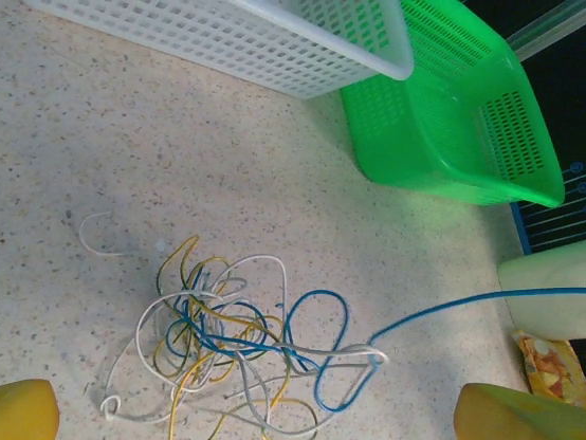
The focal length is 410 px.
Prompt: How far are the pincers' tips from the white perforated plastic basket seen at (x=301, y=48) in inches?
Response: around 11.9in

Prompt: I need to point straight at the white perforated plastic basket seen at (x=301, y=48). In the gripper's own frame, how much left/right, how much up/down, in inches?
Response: right 1.4in, then up 2.8in

